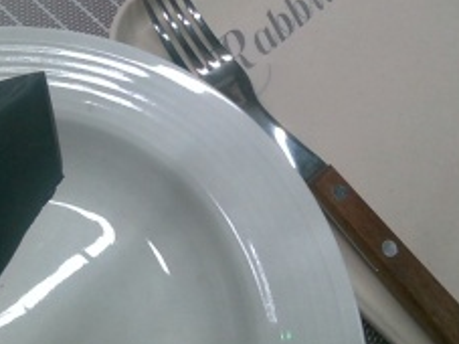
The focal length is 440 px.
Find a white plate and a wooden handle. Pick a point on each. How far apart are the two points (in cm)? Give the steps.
White plate: at (172, 274), depth ≈ 15.0 cm
Wooden handle: at (415, 286), depth ≈ 15.8 cm
Difference across the image ≈ 8.7 cm
Depth difference = 15.8 - 15.0 = 0.8 cm
Straight-line distance = √(difference across the image² + depth difference²) = √(8.7² + 0.8²) = 8.7 cm
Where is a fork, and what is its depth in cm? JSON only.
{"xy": [195, 47], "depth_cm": 19.6}
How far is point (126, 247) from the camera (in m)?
0.15
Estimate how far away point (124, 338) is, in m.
0.14
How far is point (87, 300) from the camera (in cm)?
14.5
